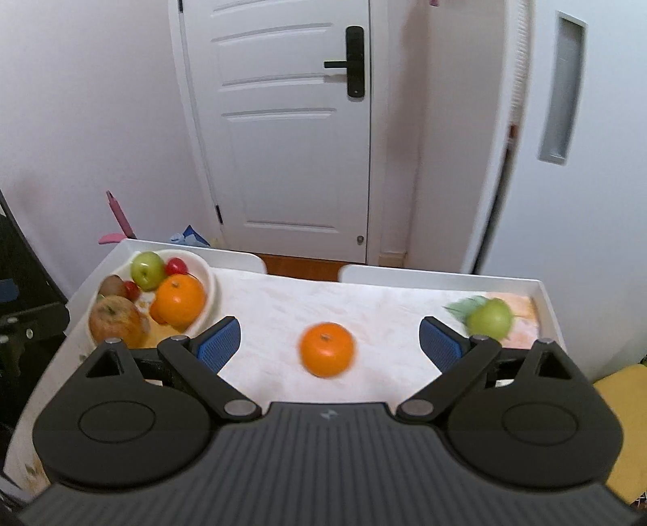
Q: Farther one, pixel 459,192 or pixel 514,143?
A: Pixel 459,192
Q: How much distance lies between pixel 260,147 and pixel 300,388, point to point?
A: About 44.6 inches
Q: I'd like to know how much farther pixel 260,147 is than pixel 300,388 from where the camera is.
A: About 36.7 inches
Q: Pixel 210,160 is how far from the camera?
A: About 50.8 inches
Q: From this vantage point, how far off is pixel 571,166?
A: About 11.5 inches
